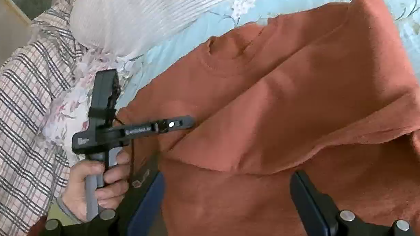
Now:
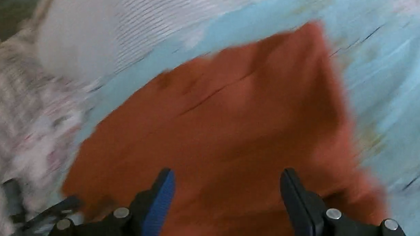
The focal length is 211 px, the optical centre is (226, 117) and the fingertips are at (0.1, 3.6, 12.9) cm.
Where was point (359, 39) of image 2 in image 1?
[404, 14]
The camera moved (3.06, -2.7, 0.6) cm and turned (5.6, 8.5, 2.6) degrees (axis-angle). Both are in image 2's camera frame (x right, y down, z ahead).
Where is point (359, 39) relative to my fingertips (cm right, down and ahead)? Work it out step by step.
In image 1: (404, 14)
Lens distortion: too large to triangulate
Depth by eye ≈ 20.7 cm
Right of the camera ≈ 16.3 cm
Down from the camera ≈ -9.5 cm
From the fingertips = (right, down, depth) − fingertips = (16.3, -9.5, 20.7) − (0.1, 3.6, 12.9) = (16.2, -13.1, 7.8) cm
Would closing now pinch that exact spot? no
